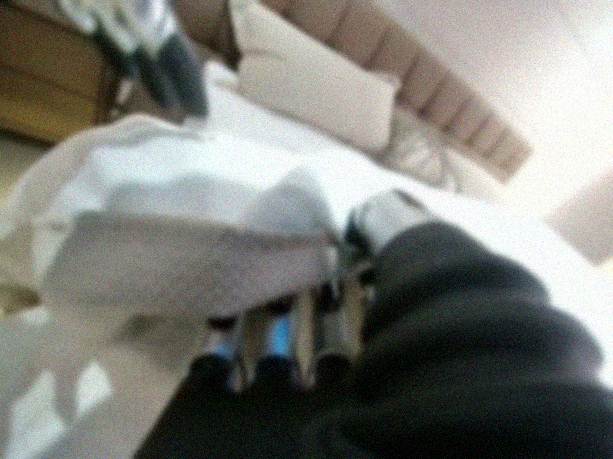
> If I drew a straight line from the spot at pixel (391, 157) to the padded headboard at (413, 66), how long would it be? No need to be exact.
approx 0.49 m
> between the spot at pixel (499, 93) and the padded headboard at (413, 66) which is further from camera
The spot at pixel (499, 93) lies farther out.
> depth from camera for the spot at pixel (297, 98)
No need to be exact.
Somewhere near 0.86 m.
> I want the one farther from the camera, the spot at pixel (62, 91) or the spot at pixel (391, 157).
My answer is the spot at pixel (391, 157).
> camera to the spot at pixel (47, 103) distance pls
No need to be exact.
That's 0.72 m.
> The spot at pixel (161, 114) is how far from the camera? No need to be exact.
It's 0.81 m away.
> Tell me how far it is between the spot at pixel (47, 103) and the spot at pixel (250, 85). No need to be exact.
Straight line: 0.50 m.
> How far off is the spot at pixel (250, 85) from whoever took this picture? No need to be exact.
Estimated at 0.81 m.
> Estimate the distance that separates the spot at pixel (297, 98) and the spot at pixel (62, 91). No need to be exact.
Straight line: 0.59 m.
